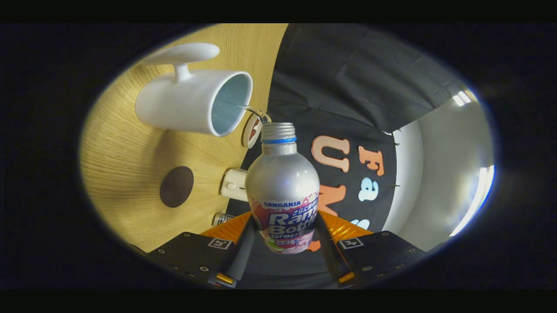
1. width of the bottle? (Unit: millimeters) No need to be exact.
58 millimetres
